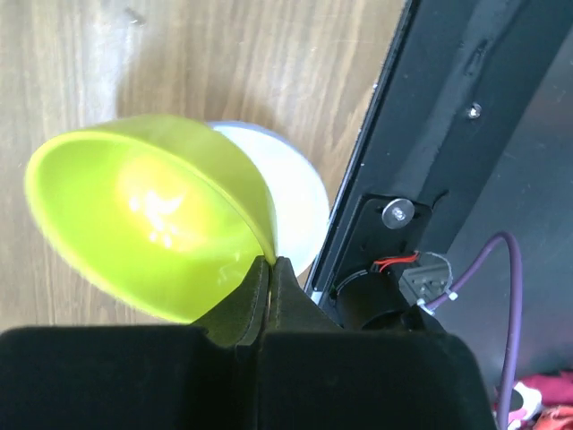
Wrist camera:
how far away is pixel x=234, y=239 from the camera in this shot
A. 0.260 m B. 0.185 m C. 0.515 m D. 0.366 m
B.
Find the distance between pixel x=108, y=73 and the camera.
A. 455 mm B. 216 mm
B.
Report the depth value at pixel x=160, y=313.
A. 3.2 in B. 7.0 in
B.
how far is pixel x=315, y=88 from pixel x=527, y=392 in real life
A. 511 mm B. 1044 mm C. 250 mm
A.
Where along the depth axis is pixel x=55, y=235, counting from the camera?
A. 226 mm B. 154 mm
B.
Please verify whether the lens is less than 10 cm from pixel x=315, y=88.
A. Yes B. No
B.
